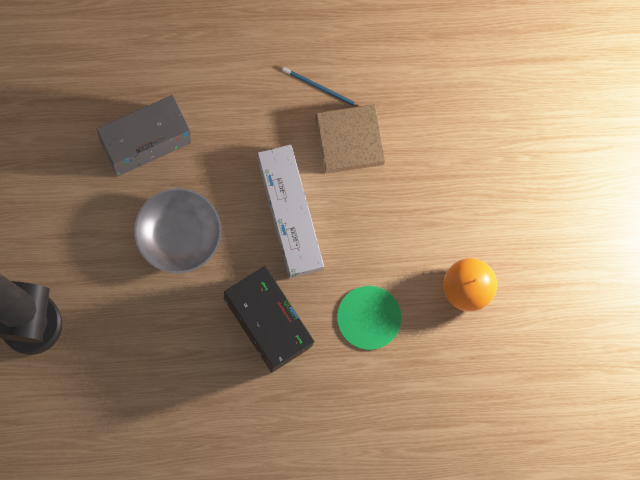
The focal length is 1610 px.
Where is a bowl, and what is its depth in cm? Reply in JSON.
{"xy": [177, 230], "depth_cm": 237.3}
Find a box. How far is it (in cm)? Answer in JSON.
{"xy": [268, 319], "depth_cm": 228.3}
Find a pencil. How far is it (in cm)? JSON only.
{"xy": [319, 86], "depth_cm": 242.5}
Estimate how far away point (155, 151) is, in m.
2.347
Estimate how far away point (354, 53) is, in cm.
244.5
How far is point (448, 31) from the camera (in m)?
2.461
